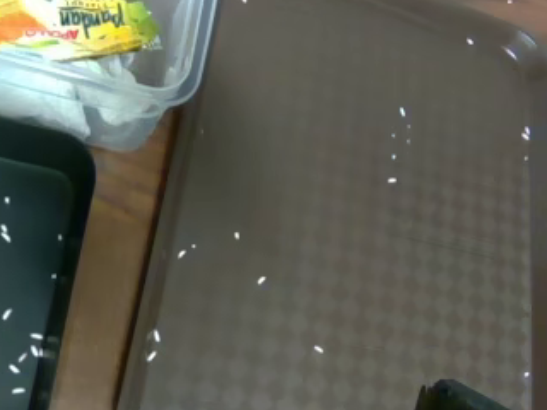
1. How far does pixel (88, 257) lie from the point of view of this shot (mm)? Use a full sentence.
The distance between the lens and pixel (88, 257) is 330 millimetres.
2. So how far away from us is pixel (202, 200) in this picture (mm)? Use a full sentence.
From the lens, pixel (202, 200) is about 368 millimetres away.
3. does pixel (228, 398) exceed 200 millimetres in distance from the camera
yes
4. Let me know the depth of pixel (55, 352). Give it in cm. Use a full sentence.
The z-distance from the camera to pixel (55, 352) is 29.4 centimetres.
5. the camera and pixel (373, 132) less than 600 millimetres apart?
yes
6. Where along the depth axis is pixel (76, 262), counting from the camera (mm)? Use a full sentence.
Seen from the camera, pixel (76, 262) lies at a depth of 295 millimetres.
